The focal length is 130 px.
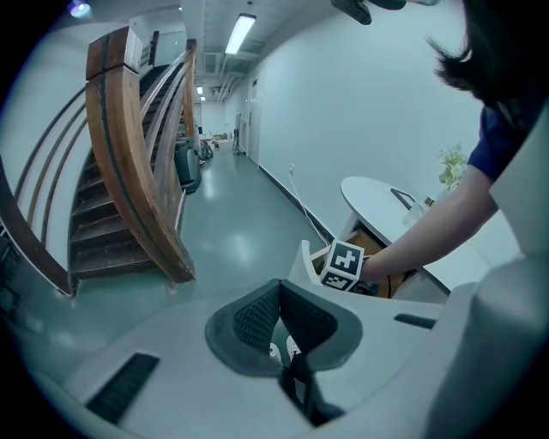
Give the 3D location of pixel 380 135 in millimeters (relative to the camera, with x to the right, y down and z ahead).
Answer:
(624, -489, 572)

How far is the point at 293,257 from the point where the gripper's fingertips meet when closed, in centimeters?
96.5

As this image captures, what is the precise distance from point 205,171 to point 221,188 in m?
0.842

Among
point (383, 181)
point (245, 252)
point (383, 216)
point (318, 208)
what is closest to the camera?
point (383, 216)

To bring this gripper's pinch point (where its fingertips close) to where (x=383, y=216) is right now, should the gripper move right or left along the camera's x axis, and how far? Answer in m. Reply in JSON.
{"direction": "right", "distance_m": 0.271}

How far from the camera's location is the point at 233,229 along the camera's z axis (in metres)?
1.197

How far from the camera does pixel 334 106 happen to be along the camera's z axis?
2.566ft

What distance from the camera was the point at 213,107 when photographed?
3709 millimetres

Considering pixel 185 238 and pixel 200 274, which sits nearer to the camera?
pixel 200 274

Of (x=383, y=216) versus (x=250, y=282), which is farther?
(x=250, y=282)

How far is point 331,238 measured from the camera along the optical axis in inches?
44.63

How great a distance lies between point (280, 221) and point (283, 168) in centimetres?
77.7

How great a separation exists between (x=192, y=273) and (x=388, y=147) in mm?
1457

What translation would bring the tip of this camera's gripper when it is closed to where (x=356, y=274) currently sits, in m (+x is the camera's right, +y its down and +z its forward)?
(0.133, 0.048, 0.085)

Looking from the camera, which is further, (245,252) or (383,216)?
(245,252)

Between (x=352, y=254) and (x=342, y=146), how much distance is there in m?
0.933

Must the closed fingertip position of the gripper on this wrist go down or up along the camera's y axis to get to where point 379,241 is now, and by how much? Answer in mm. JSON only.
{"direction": "down", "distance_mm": 27}

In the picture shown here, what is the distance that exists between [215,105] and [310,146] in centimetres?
504.9

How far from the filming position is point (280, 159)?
1715 millimetres

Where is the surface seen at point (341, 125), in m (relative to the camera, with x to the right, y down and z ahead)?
(0.490, -0.686, 0.786)

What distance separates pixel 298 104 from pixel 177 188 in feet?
5.262

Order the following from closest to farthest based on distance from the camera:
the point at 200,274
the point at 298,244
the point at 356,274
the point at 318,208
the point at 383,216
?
1. the point at 356,274
2. the point at 383,216
3. the point at 200,274
4. the point at 298,244
5. the point at 318,208

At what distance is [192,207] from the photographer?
1.369m

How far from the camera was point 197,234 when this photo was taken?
42.80 inches

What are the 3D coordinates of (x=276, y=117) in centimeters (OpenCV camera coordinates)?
(0.8, -139.2, 154.8)

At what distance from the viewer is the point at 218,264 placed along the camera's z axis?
89.8cm

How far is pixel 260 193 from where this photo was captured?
1770 millimetres
